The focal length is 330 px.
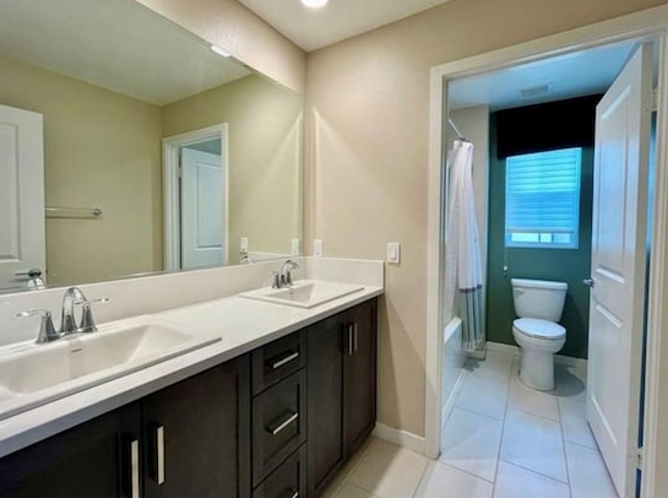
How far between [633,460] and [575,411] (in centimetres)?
90

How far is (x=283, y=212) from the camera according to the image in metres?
2.14

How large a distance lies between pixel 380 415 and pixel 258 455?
3.50 feet

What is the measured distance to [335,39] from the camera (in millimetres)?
1992

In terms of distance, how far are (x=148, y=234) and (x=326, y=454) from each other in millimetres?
1263

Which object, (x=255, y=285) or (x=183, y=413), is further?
(x=255, y=285)

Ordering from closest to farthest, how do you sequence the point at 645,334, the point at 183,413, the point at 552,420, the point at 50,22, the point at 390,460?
the point at 183,413
the point at 50,22
the point at 645,334
the point at 390,460
the point at 552,420

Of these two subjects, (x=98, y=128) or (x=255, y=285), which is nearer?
(x=98, y=128)

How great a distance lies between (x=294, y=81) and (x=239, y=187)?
777mm

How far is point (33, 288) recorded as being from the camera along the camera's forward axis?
41.4 inches

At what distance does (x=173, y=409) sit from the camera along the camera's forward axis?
872 mm

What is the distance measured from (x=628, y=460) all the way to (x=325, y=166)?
203 cm

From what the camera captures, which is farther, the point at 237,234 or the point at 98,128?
the point at 237,234

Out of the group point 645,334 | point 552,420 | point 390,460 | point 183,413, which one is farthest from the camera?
point 552,420

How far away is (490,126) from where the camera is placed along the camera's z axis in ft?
10.6

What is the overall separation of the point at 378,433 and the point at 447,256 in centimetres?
134

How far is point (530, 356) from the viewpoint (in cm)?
264

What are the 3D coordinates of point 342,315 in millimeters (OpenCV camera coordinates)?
(36, 319, 1628)

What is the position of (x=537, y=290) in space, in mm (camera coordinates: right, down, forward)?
(1719, 341, 2949)

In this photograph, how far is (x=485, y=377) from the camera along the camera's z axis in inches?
112

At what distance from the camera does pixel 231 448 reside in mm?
1037

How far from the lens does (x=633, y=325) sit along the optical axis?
151 centimetres

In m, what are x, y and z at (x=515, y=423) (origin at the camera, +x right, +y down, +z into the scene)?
(1.13, 1.09, 2.20)
